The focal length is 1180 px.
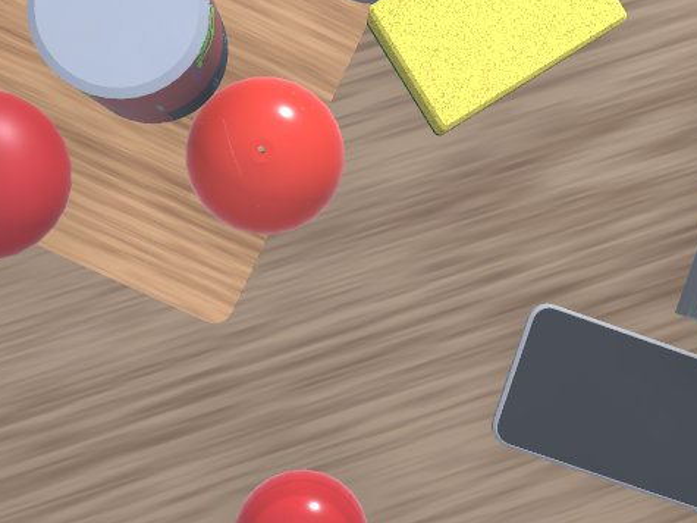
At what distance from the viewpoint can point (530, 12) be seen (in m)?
0.569

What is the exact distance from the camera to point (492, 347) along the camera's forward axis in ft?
1.991

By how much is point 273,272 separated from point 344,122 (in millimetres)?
84

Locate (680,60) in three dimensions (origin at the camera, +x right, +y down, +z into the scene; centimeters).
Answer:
(17.4, -10.5, 60.7)

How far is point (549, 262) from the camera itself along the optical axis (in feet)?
1.991

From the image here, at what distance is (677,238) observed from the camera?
1.996 ft

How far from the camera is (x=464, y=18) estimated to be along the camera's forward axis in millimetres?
568

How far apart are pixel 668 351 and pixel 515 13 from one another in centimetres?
18.9

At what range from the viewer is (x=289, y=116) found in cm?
53.6

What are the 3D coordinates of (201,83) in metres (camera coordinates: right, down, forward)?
(-0.067, -0.082, 0.545)

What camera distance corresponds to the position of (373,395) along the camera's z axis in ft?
1.987

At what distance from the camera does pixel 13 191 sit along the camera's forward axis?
1.742ft
